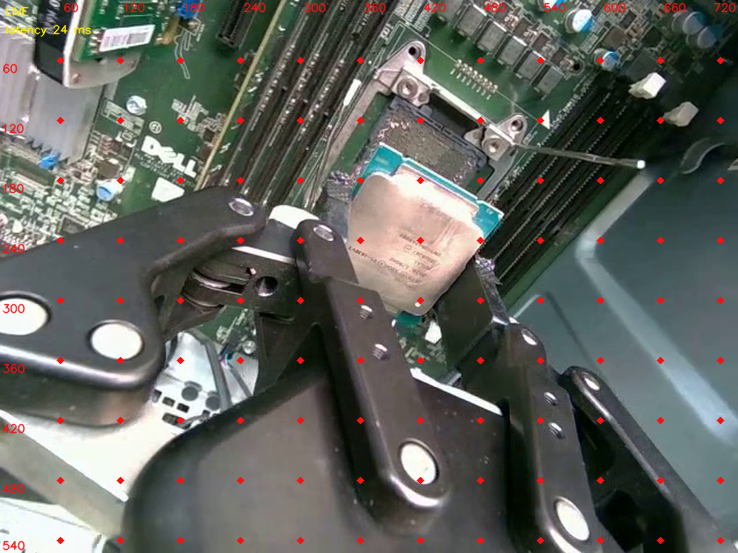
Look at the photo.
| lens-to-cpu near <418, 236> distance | 14 cm |
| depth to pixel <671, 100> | 19 cm |
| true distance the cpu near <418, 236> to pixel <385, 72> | 9 cm |
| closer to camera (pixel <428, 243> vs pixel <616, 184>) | Pixel <428, 243> |
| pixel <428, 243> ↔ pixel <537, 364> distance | 5 cm |
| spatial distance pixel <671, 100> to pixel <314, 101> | 15 cm |
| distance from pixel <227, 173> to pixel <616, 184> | 18 cm |
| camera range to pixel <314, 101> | 20 cm |
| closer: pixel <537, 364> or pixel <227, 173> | Pixel <537, 364> |
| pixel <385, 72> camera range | 19 cm |
